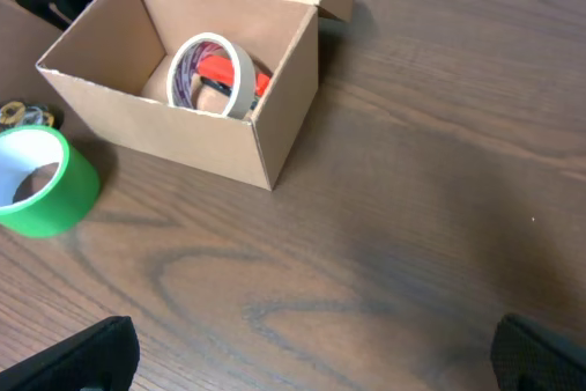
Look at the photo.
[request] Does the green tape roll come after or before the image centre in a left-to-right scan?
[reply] Before
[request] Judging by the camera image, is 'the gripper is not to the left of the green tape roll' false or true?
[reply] True
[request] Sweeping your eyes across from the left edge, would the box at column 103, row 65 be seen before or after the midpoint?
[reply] Before
